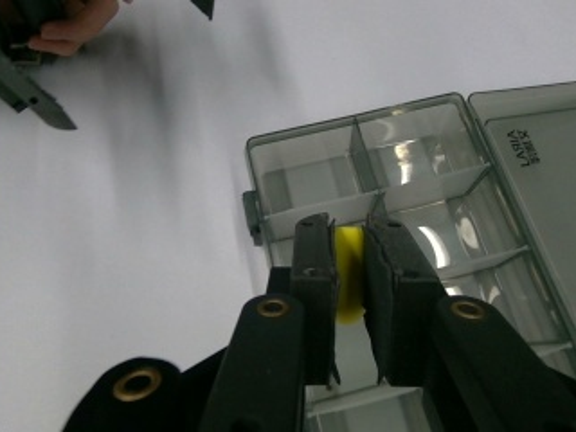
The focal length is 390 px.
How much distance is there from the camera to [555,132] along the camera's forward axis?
245 millimetres

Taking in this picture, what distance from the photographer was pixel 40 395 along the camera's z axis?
0.224 metres

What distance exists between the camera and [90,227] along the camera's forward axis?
10.09 inches

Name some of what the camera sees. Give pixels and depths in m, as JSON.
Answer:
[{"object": "yellow plug", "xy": [350, 278], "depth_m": 0.092}, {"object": "open box", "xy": [429, 197], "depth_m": 0.232}]

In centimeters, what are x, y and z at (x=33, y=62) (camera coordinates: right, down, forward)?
(-18.4, -11.2, 29.1)

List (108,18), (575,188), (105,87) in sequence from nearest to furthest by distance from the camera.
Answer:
(575,188) → (108,18) → (105,87)

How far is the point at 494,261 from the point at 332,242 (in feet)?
0.506

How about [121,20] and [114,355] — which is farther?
[121,20]

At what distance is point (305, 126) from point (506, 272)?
0.146m

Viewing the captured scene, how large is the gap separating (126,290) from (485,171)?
220mm

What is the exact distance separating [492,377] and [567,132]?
262 millimetres

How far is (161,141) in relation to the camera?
0.274 meters

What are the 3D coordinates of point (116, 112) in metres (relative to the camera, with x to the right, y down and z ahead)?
(-0.122, -0.074, 0.285)

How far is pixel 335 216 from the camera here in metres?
0.227

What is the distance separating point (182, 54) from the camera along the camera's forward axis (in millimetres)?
298

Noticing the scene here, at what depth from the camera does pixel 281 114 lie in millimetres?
275

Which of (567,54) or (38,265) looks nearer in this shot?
(38,265)

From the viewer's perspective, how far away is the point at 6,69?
0.172 metres
